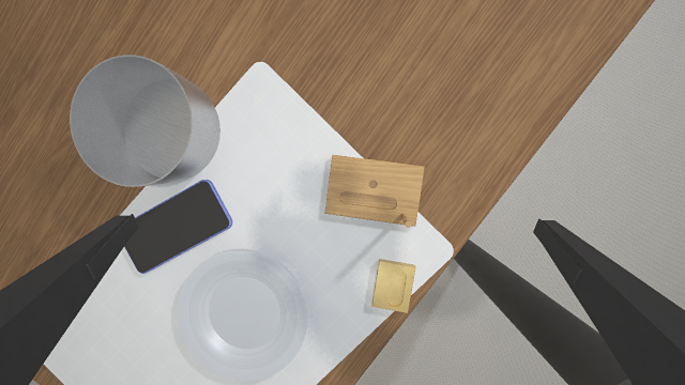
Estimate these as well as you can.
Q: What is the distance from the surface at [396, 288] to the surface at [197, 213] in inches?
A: 10.9 inches.
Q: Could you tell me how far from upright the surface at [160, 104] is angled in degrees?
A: 90°.
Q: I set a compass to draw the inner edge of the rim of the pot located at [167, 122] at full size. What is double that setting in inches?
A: 5.5 inches.
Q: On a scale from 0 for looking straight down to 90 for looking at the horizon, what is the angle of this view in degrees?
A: 6°.
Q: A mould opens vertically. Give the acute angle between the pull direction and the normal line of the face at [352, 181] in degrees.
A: 0°.
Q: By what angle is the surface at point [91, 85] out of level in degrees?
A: 89°.
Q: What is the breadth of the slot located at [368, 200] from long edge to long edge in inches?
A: 0.6 inches.
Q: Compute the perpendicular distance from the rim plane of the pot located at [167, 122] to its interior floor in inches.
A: 2.9 inches.
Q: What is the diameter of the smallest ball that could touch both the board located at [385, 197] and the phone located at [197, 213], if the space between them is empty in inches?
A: 4.9 inches.
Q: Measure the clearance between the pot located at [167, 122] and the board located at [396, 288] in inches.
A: 10.0 inches.
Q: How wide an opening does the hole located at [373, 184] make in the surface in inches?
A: 0.4 inches.
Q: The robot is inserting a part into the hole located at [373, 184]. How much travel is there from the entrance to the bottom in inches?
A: 0.3 inches.
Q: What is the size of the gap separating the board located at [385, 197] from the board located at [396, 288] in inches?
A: 2.0 inches.
